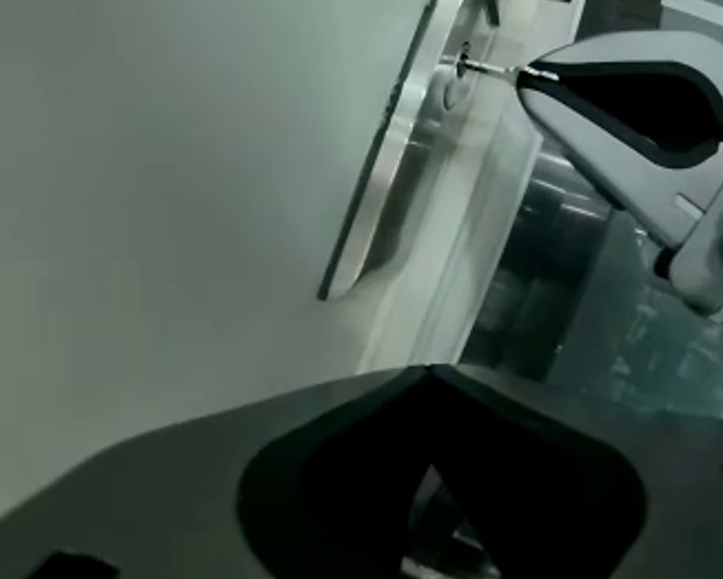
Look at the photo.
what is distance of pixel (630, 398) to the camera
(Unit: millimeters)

It's about 519 mm away.

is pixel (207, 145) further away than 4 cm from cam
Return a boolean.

True

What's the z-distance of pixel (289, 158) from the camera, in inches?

About 3.9 in.

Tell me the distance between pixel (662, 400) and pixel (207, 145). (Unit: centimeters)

approx 77.0 cm

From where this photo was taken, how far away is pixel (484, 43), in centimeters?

I'd say 15.1 cm.

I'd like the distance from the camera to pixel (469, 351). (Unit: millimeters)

Around 590 mm.

